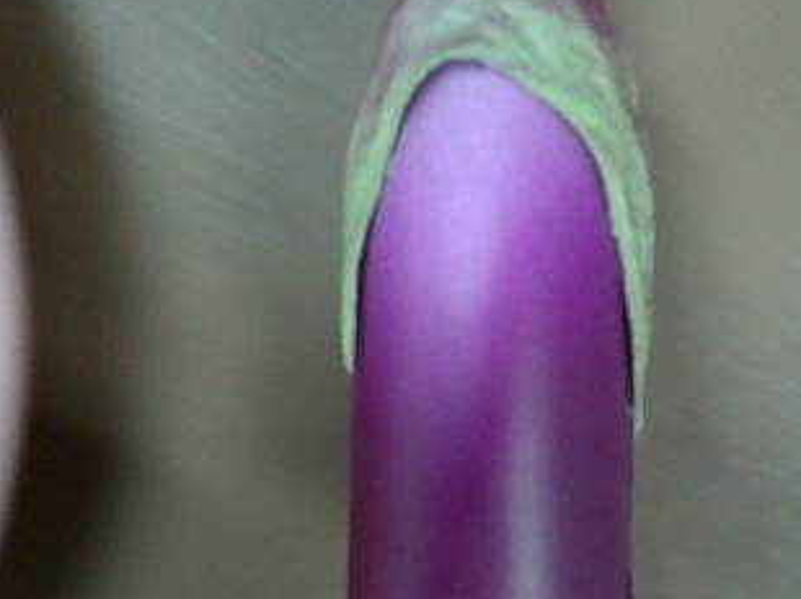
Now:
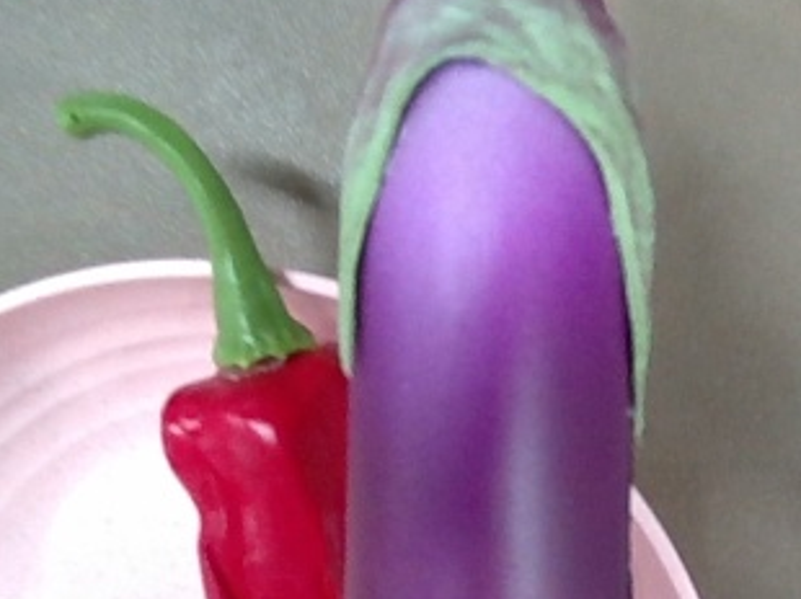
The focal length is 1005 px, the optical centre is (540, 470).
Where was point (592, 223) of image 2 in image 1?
moved
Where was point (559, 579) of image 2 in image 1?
moved
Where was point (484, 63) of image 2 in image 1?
moved
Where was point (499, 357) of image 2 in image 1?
moved
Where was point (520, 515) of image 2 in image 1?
moved
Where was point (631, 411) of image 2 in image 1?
moved
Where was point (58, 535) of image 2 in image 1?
out of view
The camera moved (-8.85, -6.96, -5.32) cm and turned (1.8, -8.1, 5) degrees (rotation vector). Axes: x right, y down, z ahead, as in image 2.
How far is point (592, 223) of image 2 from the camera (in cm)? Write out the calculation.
Match in image 1: it moved, so can't triangulate
Estimated depth ≈ 10.9 cm
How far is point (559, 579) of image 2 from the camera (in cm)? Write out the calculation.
Match in image 1: it moved, so can't triangulate
Estimated depth ≈ 11.3 cm
